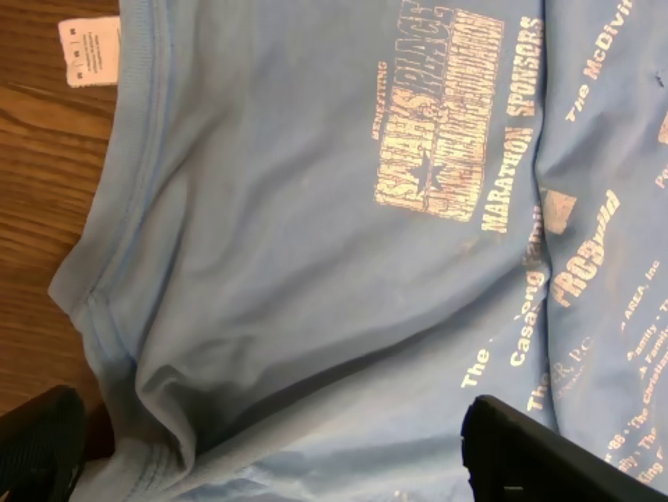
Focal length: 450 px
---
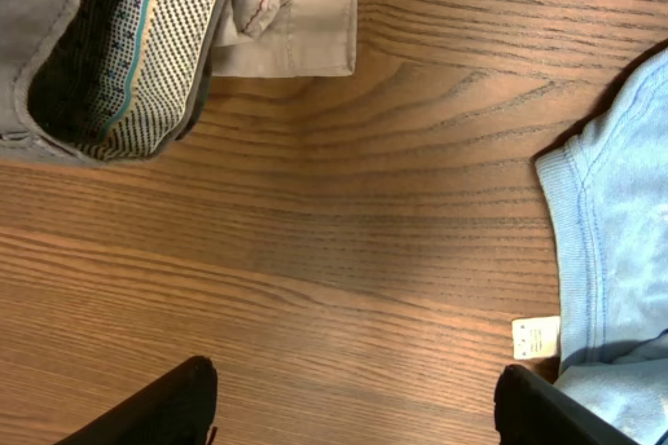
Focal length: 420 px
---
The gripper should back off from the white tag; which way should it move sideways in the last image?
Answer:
Left
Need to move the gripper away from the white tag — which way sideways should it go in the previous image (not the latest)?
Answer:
Right
